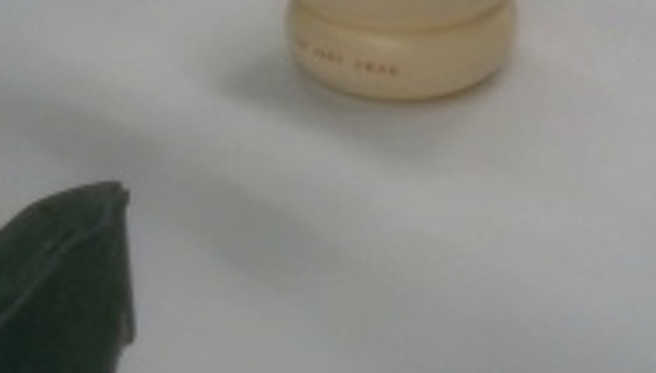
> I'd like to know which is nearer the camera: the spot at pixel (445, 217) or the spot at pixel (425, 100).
The spot at pixel (445, 217), by the look of it.
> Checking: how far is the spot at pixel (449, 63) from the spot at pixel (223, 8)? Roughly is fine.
About 145 mm apart.
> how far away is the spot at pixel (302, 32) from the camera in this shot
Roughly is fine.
I'd estimate 315 mm.
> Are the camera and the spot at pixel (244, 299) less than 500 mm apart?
Yes.
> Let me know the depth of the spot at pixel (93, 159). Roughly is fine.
290 mm.
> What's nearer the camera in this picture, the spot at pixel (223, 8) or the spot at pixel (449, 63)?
The spot at pixel (449, 63) sits closer.
